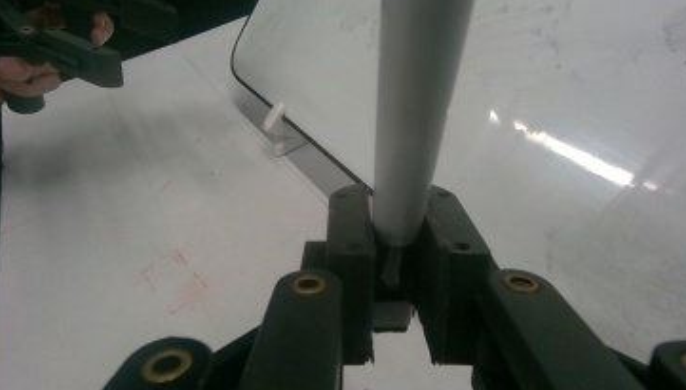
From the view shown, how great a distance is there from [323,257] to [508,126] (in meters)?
0.131

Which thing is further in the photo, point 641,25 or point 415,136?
point 641,25

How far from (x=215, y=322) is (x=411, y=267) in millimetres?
162

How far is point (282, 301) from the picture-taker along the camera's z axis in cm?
6.7

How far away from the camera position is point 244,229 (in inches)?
10.54

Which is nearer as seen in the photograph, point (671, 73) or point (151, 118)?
point (671, 73)

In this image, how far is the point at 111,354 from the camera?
8.65 inches

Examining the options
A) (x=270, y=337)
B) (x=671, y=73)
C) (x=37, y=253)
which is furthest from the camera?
(x=37, y=253)

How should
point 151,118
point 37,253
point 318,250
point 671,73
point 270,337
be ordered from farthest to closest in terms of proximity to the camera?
point 151,118
point 37,253
point 671,73
point 318,250
point 270,337

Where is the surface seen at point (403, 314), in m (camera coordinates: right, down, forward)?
(0.014, 0.027, 0.094)

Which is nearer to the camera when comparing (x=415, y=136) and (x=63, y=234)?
(x=415, y=136)

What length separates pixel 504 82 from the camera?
0.185 metres

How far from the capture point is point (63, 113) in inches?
17.21

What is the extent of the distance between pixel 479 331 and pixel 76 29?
333 millimetres

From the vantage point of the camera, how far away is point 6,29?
227 millimetres

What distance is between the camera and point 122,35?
19.72 inches

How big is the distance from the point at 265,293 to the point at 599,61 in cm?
19.2

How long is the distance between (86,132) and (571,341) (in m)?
0.448

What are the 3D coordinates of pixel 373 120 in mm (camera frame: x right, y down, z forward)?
(18, -42, 236)

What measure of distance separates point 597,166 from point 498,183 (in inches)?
1.49

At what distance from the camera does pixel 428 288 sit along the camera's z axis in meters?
0.083

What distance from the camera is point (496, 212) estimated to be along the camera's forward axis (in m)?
0.174

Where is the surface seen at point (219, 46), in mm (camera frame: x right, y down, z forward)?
(-147, -177, 497)
